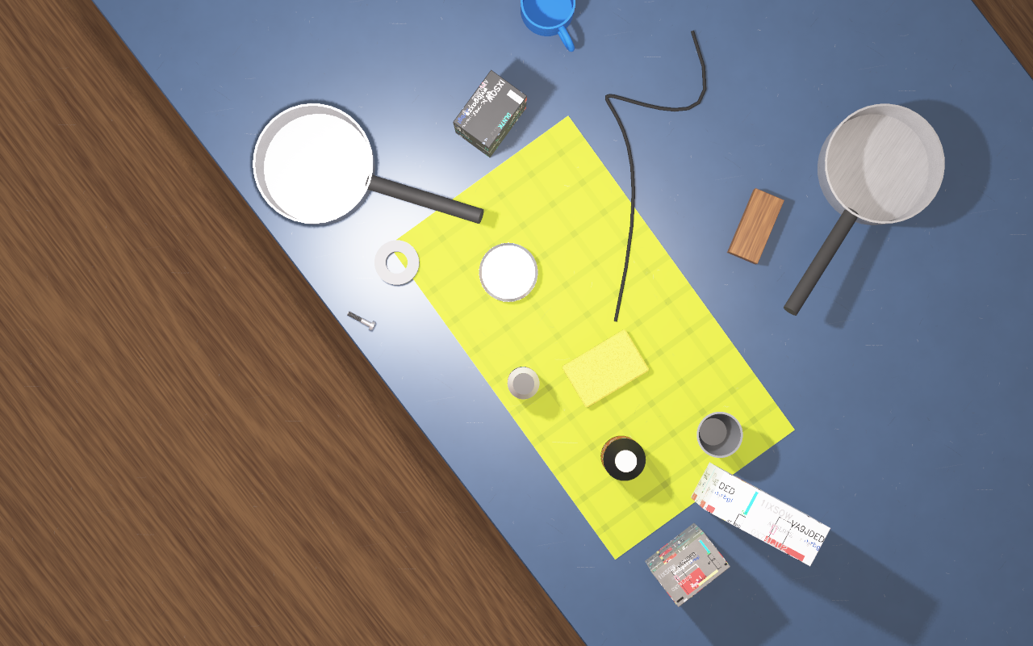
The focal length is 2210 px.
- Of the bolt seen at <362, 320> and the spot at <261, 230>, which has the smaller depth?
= bolt seen at <362, 320>
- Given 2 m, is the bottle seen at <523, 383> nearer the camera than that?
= No
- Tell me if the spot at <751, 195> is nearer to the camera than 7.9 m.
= Yes
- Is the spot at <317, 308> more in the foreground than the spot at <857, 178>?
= No
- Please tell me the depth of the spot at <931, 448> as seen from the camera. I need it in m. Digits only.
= 3.22
